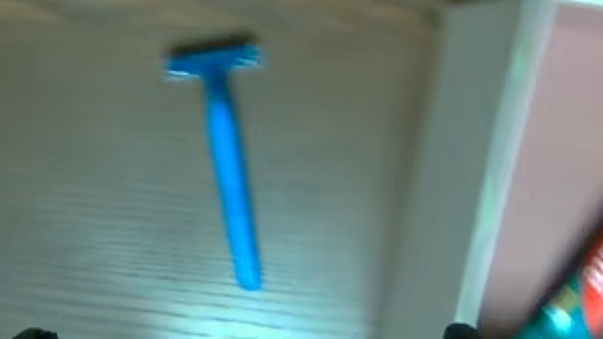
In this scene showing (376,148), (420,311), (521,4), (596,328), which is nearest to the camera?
(521,4)

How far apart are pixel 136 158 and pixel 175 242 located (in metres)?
0.045

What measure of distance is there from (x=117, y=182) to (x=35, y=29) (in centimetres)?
8.0

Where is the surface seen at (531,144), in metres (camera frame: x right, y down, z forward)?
(0.106, -0.012, 0.304)

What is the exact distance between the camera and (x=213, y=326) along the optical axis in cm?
30.6

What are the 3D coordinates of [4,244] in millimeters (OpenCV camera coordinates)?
(-143, 36, 288)

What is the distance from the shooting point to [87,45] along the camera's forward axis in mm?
275

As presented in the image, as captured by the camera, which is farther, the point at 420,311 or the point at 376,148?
the point at 376,148

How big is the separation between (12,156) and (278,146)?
0.126 m

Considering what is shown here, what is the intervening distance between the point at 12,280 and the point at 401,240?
0.621ft

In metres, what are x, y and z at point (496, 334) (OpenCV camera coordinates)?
(0.094, 0.080, 0.320)

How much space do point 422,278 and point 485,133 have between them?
7.8cm

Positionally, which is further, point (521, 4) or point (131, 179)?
point (131, 179)

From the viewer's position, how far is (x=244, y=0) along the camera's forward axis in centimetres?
27.9

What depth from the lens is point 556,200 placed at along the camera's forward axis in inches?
12.21

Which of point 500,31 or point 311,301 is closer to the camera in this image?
point 500,31

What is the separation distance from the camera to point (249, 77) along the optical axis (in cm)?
28.5

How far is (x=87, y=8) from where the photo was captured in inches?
10.71

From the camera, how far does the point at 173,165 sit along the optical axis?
289mm

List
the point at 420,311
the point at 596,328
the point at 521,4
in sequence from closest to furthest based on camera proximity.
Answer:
the point at 521,4 < the point at 420,311 < the point at 596,328

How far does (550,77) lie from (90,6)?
21.4 centimetres

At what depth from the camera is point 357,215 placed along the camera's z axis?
0.303m

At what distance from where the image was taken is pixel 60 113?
0.279 meters
